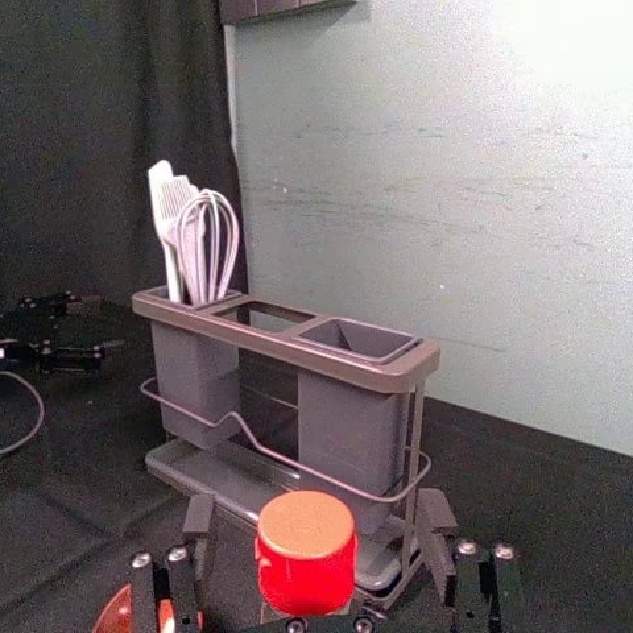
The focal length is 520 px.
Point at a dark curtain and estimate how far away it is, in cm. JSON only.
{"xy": [60, 158], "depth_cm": 86.0}
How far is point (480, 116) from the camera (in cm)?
72.7
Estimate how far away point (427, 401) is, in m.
0.57
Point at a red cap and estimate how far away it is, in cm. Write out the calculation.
Position in the image: (307, 546)
Opposite edges: (255, 553), (356, 553)
Size in the image = 356 − 255 = 101 px
Real size ≈ 2.9 cm
Distance = focal length × real size / size in the image = 520 × 2.9 / 101 = 14.9 cm
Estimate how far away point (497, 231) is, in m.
0.76
